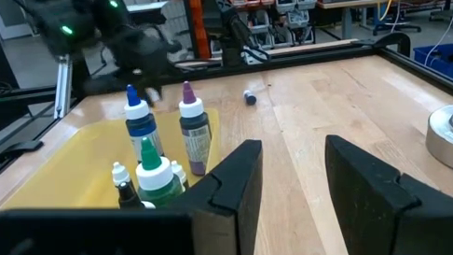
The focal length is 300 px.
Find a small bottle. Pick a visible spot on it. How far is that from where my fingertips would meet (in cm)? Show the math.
Where the fingertips would meet: at (294, 146), depth: about 10.9 cm
Small bottle: at (194, 120), depth: about 35.2 cm
Forward = object depth - fingertip depth = 35.2 - 10.9 = 24.3 cm
Right of the fingertips: about -9.4 cm
Down from the fingertips: about 1.2 cm
Total distance = sqrt(forward^2 + right^2 + down^2) = sqrt(24.3^2 + (-9.4)^2 + 1.2^2) = 26.1 cm
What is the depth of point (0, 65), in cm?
233.2
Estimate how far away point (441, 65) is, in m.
2.450
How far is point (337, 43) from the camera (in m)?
0.848
